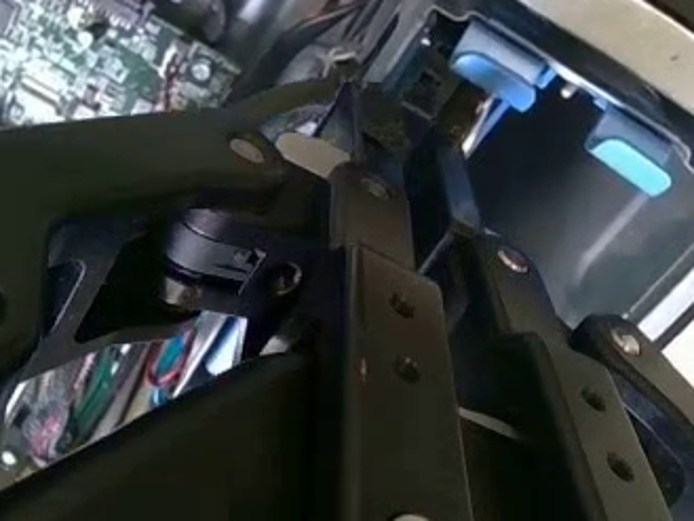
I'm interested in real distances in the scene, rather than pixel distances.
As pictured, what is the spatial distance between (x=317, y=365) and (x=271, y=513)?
1.9 cm

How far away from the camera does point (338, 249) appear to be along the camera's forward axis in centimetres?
10.0

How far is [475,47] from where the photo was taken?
0.146 metres

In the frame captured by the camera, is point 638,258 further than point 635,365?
Yes

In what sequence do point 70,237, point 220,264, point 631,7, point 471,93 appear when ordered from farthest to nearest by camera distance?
point 471,93 → point 631,7 → point 220,264 → point 70,237

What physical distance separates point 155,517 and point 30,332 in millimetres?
18

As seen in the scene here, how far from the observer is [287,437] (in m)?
0.079

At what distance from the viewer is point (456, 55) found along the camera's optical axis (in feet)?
0.485

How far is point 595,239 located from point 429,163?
0.256 ft

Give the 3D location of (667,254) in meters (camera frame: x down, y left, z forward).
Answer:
(-0.001, -0.065, 0.169)

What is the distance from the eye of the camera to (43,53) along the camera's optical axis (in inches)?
11.69

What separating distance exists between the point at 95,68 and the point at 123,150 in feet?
0.723

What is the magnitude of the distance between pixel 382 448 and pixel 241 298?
0.134ft

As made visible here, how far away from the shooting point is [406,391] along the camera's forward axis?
0.081 m

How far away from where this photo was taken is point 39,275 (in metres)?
0.075

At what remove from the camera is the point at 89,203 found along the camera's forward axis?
8.6cm

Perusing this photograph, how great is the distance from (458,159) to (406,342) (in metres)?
0.067

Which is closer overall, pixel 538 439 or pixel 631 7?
pixel 538 439

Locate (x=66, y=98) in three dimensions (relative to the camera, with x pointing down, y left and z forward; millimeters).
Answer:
(-60, 103, 305)

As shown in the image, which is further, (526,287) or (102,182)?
(526,287)

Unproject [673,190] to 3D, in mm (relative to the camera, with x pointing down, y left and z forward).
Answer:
(-15, -71, 179)

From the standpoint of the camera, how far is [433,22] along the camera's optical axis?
5.83 inches

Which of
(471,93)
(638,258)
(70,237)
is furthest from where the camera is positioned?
(638,258)
